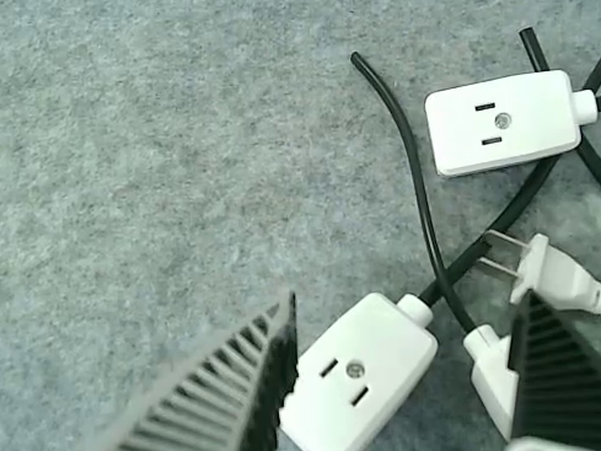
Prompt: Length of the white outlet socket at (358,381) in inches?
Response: 2 inches

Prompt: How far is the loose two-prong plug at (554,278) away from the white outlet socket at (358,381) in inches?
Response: 3 inches

